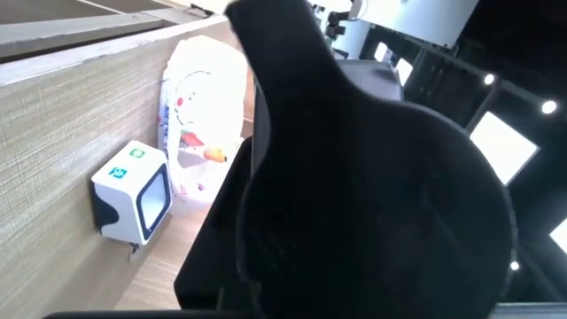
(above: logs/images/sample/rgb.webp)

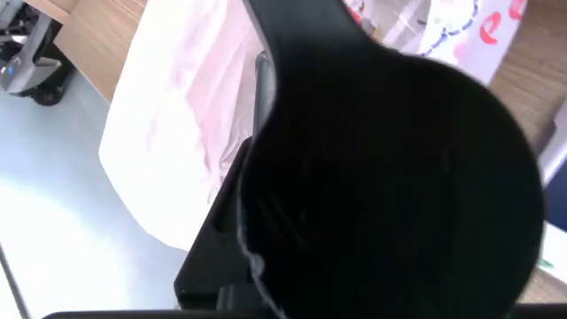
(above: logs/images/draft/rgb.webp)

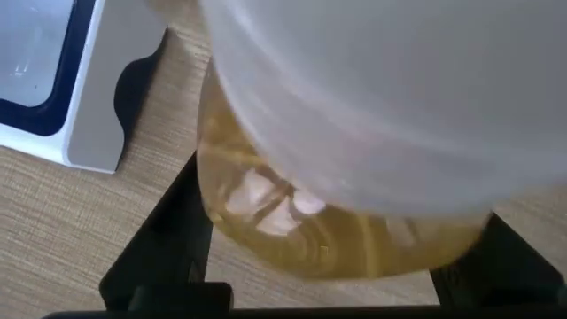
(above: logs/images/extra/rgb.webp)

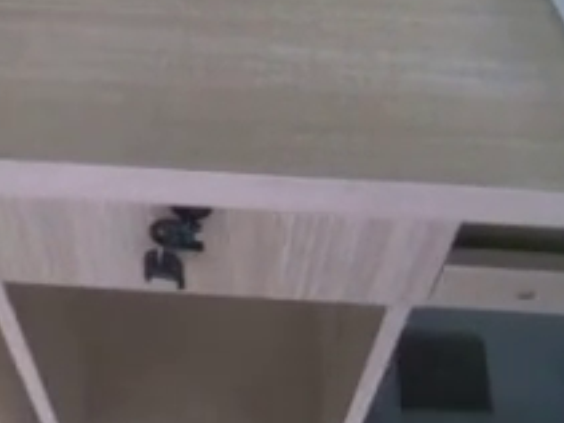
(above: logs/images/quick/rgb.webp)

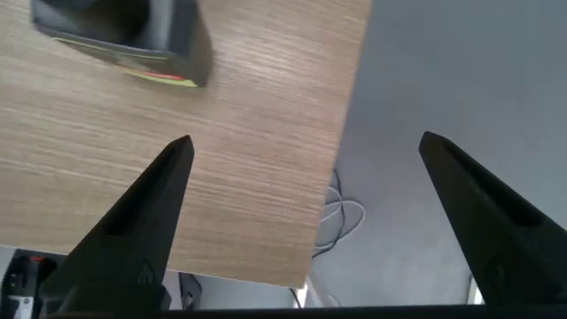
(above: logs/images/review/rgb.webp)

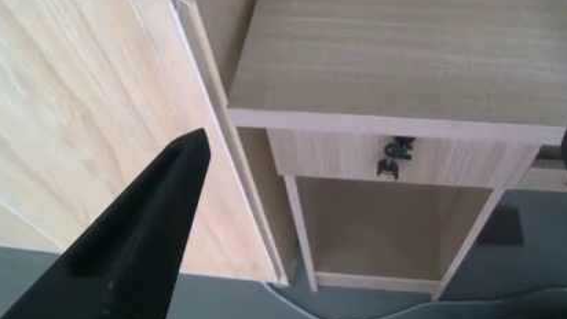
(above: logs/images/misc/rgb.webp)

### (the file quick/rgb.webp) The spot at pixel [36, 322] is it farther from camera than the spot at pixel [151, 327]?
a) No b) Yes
a

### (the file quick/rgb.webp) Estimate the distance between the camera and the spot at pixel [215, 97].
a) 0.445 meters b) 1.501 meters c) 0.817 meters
a

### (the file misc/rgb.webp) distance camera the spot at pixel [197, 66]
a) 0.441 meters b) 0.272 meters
a

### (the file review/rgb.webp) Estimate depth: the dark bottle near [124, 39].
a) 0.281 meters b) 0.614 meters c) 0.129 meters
c

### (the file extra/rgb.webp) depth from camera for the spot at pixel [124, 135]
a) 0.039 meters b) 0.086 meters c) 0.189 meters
c

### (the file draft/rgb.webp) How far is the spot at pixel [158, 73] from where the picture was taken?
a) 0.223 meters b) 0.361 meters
a

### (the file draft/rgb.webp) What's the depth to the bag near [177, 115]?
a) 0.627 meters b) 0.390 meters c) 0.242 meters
c

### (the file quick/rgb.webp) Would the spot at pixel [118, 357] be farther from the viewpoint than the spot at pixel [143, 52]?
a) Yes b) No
a

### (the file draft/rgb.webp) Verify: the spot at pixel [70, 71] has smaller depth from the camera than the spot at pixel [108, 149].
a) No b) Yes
a

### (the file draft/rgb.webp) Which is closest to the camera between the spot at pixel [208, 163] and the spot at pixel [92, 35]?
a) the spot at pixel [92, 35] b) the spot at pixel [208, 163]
b

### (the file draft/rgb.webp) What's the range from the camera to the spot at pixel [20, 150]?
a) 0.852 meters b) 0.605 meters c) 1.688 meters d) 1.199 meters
c

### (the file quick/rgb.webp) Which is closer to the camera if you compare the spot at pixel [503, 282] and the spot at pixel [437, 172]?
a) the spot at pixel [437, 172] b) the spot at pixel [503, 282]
a

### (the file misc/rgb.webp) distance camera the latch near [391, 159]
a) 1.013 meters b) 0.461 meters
b

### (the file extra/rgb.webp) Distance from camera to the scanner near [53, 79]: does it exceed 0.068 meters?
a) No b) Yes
b

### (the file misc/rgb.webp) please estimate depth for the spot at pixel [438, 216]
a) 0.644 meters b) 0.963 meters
b

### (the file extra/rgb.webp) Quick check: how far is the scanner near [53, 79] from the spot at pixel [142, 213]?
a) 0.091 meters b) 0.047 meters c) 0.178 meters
a

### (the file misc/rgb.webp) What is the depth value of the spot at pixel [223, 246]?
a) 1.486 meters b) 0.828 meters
b

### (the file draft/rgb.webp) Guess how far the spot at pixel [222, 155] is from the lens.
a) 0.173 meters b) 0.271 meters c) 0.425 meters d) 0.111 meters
b

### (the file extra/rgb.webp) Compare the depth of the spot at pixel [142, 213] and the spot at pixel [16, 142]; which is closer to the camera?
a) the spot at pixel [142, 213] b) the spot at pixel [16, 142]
b

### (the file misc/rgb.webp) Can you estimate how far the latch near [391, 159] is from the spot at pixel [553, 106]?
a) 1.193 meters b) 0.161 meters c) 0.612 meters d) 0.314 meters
b

